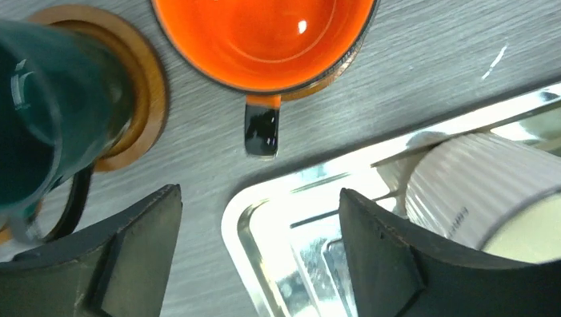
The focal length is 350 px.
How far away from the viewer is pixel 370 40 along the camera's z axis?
21.6cm

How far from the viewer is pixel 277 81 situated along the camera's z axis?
0.443 feet

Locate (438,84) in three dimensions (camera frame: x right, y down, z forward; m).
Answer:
(0.101, -0.048, 0.224)

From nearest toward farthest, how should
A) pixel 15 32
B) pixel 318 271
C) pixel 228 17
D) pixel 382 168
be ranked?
1. pixel 15 32
2. pixel 228 17
3. pixel 382 168
4. pixel 318 271

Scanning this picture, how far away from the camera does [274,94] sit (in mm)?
135

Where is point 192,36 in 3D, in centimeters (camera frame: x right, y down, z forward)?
(-3.6, -5.0, 13.7)

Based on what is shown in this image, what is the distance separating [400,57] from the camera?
0.219 m

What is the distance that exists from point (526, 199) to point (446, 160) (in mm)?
65

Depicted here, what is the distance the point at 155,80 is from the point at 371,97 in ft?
0.459

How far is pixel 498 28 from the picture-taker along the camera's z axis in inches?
8.38

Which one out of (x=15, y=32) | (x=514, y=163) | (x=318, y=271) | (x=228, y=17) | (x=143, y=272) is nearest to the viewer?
(x=143, y=272)

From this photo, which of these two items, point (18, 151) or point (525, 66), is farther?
point (525, 66)

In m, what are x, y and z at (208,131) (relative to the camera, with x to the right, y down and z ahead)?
(-0.050, -0.019, 0.236)

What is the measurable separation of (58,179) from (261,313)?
0.607 feet

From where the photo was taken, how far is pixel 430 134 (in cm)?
22.8

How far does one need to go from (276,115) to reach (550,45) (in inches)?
7.29

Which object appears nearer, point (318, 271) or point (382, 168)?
point (382, 168)

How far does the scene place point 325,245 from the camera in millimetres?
262

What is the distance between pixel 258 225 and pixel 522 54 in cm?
20.6

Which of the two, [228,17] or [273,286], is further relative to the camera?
[273,286]

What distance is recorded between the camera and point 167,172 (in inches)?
9.70

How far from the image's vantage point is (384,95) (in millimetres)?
227

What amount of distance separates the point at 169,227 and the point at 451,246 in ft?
0.314
